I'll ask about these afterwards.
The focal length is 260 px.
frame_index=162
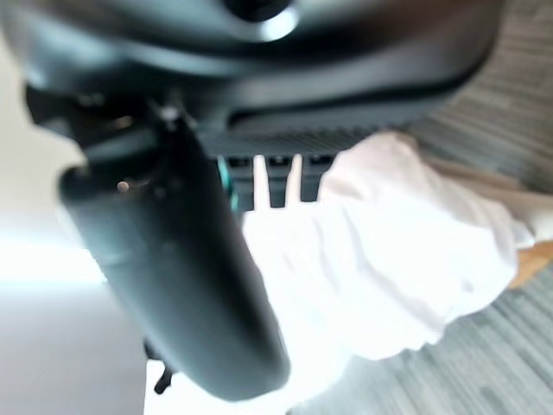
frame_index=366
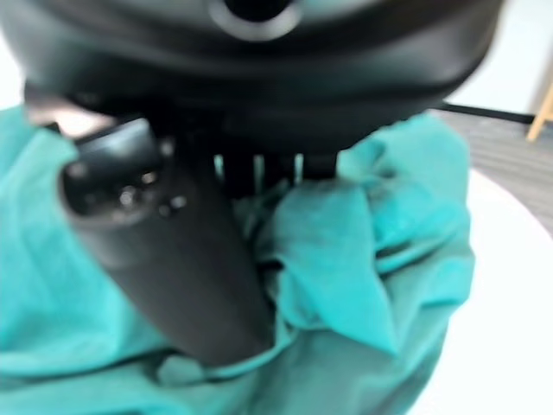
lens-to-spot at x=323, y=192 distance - 4.0 in
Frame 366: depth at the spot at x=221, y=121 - 2.5 in
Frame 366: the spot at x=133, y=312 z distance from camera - 3.6 in
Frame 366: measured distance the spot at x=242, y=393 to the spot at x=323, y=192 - 3.2 in
